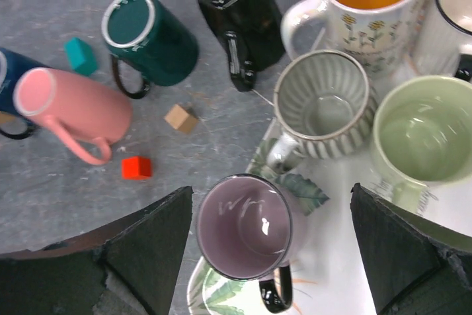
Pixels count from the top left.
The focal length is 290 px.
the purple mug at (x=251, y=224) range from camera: 32 cm.
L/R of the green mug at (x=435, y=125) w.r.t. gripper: Right.
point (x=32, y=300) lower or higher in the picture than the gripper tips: Lower.
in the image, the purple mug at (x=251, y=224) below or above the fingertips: Below.
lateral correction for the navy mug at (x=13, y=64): 34 cm to the left.
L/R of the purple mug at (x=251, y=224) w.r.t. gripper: Left.
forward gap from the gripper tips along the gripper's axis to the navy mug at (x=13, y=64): 25 cm.
